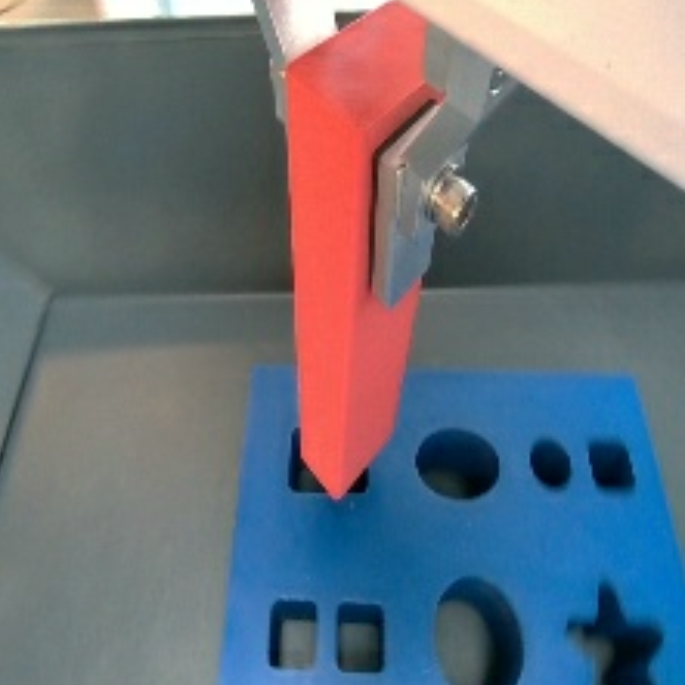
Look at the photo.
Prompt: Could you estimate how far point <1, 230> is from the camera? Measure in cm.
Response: Around 33.8cm.

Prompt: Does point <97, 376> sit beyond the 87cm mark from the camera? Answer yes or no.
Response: no

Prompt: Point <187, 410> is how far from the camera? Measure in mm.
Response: Around 336mm.

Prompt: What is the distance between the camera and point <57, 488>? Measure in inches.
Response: That's 12.4in.

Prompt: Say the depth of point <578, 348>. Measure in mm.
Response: Depth: 355mm.

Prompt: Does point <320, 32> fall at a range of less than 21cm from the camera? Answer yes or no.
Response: yes

